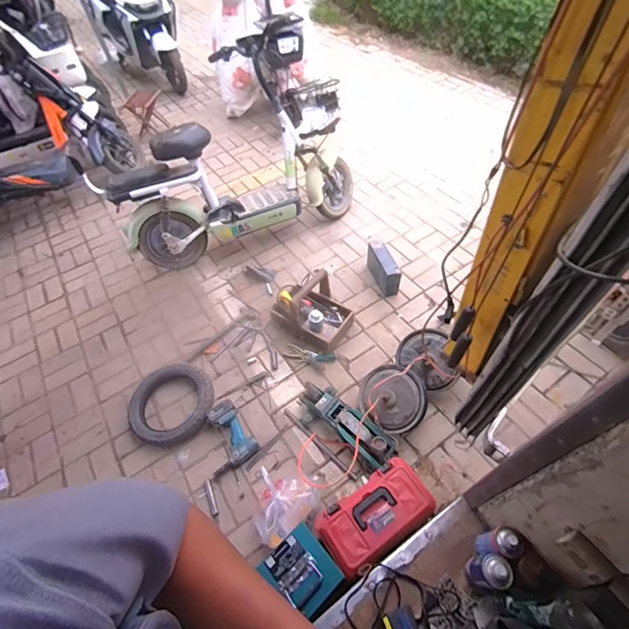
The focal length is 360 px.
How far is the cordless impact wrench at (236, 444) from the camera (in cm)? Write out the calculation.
Edges: (210, 410), (244, 463)
Actual size across the view: about 24.8 cm
Apparent size = sqrt((244 - 210)^2 + (463 - 410)^2) = 63 px
Distance from the camera = focal length * actual size / apparent size = 360 * 24.8 / 63 = 141.7 cm
